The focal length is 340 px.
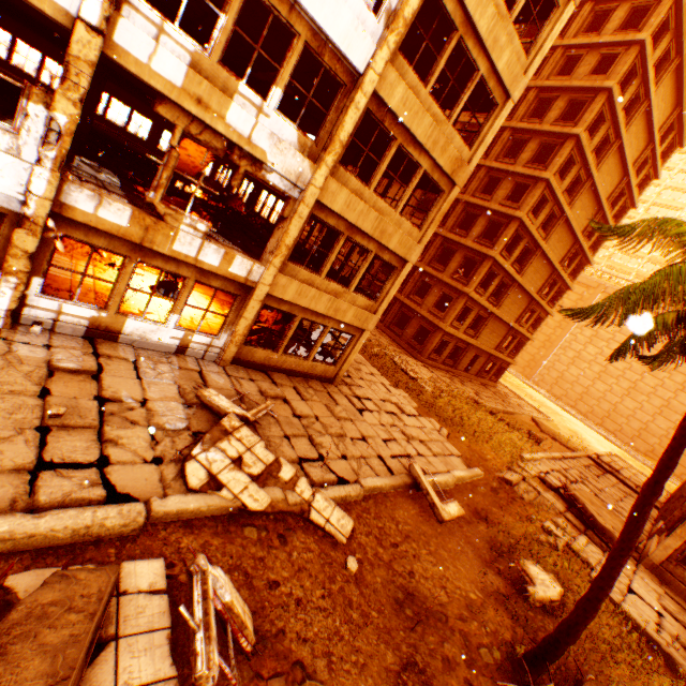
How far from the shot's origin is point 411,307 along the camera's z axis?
28.7 meters

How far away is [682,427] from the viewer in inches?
208

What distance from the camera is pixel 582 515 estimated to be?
13.4 m

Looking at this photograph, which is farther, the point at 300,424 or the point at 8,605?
the point at 300,424

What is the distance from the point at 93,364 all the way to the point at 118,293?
1.83 m

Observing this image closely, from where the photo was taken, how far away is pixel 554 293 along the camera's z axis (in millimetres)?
33594

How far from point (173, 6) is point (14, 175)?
430 inches

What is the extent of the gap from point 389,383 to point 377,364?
236 centimetres

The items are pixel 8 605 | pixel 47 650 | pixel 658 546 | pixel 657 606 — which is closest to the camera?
pixel 47 650

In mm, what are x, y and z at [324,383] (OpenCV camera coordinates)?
(-753, 1614, 13773)

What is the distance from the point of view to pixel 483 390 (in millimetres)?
31156

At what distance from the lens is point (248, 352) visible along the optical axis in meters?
11.1

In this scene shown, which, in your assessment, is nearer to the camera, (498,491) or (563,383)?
(498,491)

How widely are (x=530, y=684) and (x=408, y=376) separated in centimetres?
1592

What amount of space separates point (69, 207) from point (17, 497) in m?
5.36

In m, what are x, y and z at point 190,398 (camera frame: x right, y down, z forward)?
(-3.69, 1.33, 8.29)

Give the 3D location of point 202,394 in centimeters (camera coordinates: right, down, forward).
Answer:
(-341, 126, 829)

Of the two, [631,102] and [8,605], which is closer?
[8,605]

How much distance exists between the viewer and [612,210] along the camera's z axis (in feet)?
101

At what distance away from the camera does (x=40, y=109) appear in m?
6.02

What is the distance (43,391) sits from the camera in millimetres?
6246

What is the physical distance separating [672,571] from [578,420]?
36.2m

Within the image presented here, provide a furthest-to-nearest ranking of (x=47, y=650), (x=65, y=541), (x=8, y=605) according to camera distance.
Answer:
(x=65, y=541)
(x=8, y=605)
(x=47, y=650)
